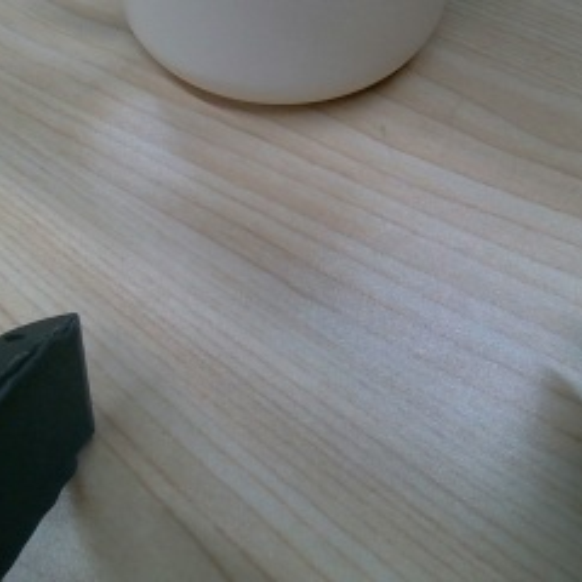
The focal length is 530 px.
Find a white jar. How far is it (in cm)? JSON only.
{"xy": [267, 52], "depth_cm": 11.3}
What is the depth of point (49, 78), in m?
0.135
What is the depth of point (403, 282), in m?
0.108
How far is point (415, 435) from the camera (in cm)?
9.4
